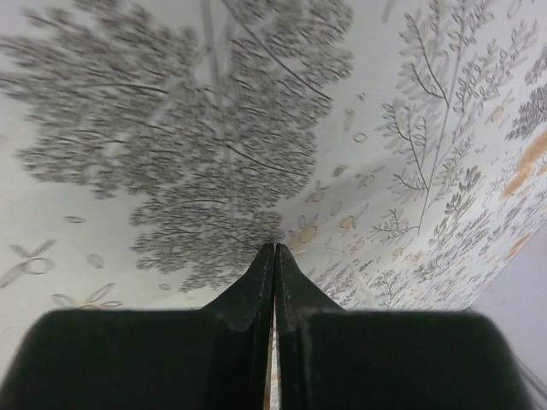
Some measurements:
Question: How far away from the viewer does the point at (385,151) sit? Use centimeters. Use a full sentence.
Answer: In camera coordinates, the point at (385,151) has a depth of 14 centimeters.

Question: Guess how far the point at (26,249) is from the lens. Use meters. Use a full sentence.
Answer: The point at (26,249) is at a depth of 0.09 meters.

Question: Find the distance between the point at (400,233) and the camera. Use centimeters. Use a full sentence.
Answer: Along the camera's viewing axis, the point at (400,233) is 22 centimeters out.

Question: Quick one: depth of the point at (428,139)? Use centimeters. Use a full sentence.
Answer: The estimated depth of the point at (428,139) from the camera is 16 centimeters.

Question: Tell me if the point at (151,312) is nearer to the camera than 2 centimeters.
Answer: No

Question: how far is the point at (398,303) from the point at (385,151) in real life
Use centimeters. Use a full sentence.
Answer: The segment joining the point at (385,151) and the point at (398,303) has a length of 25 centimeters.

